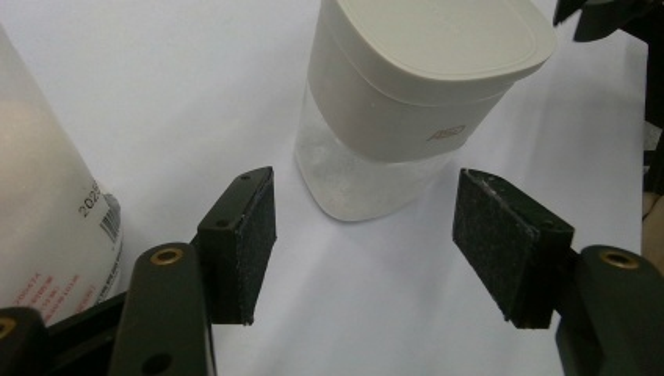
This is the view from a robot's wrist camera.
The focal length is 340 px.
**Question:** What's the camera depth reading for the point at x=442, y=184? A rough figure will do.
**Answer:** Approx. 23 centimetres

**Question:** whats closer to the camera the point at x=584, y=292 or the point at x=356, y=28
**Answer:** The point at x=584, y=292

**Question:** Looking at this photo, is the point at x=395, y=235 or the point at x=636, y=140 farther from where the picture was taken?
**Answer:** The point at x=636, y=140

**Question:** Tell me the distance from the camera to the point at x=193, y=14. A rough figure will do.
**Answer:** Approx. 27 centimetres

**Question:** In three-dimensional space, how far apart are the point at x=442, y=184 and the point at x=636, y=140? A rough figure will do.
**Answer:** Approx. 21 centimetres

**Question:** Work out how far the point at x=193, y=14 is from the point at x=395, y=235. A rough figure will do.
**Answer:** Approx. 23 centimetres

